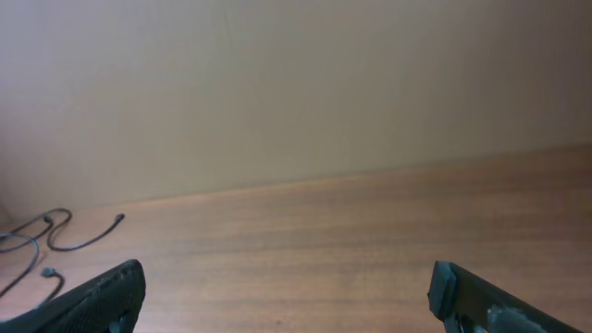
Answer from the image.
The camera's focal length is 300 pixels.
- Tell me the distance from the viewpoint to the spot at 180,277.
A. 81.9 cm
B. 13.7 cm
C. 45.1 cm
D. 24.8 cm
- C. 45.1 cm
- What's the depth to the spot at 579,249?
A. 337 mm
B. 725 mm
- A. 337 mm
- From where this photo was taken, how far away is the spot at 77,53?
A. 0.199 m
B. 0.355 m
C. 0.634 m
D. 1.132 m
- C. 0.634 m
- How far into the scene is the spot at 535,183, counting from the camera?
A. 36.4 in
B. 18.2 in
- B. 18.2 in
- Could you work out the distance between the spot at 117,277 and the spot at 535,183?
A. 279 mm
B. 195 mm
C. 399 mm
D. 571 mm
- D. 571 mm
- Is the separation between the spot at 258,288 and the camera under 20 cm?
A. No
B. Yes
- A. No
